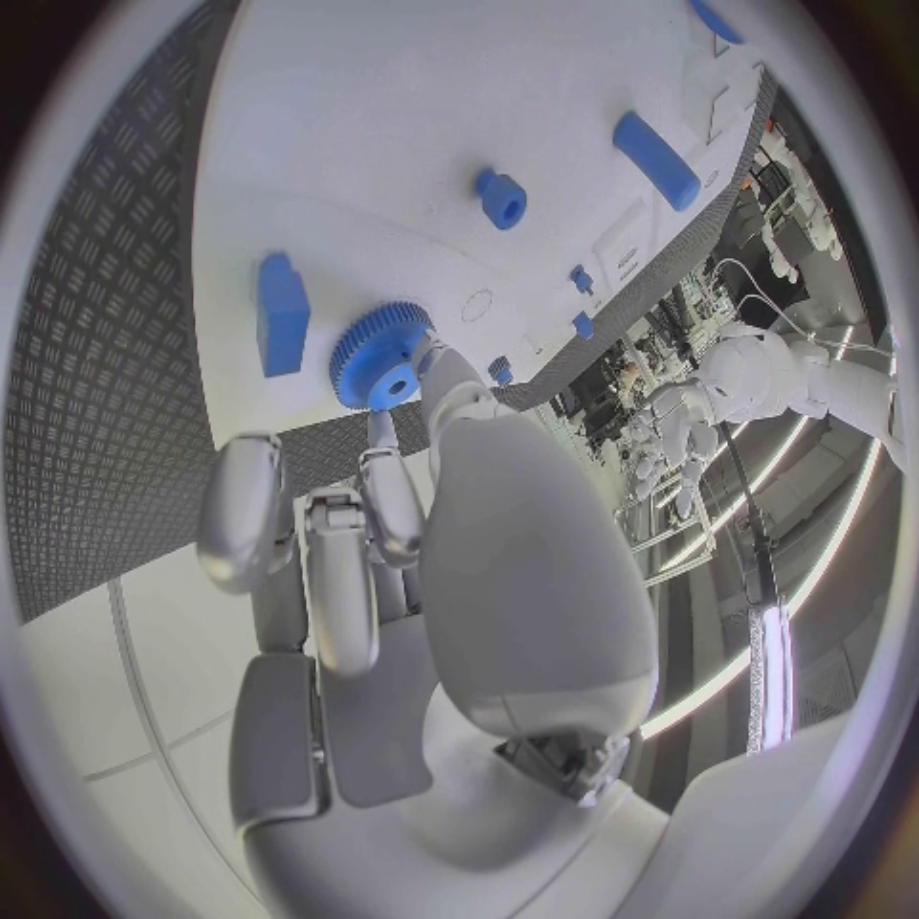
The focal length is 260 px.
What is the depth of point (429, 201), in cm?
7.6
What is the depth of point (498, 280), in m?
0.140
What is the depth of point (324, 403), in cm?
14.7
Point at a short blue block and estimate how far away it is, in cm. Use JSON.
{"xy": [284, 313], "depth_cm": 5.5}
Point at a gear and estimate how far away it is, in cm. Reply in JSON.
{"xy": [383, 357], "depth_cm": 11.8}
